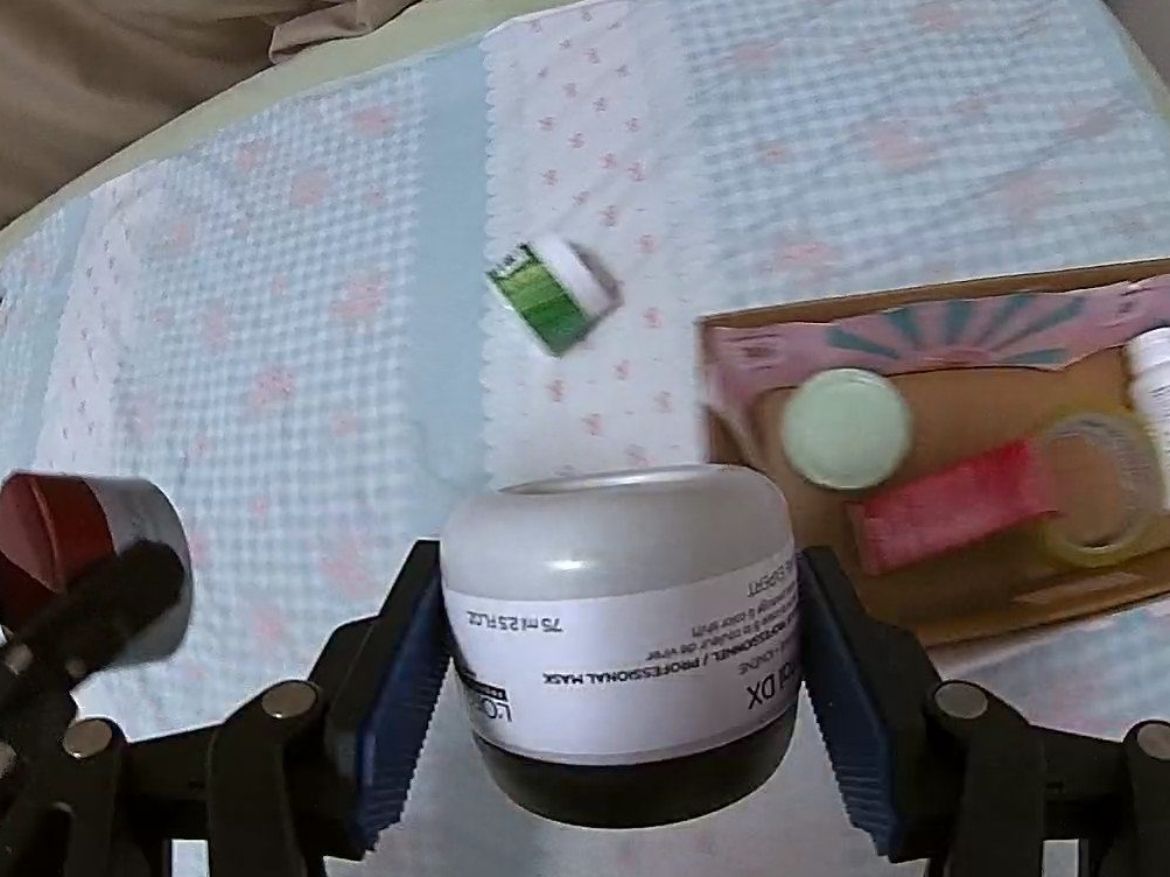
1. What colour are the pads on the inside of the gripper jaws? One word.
Blue
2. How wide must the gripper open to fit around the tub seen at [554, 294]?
72 millimeters
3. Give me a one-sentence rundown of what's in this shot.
A black two-jaw gripper holds a labelled cosmetic jar upside down over a patterned cloth, with a few small containers and an open box of assorted items nearby.
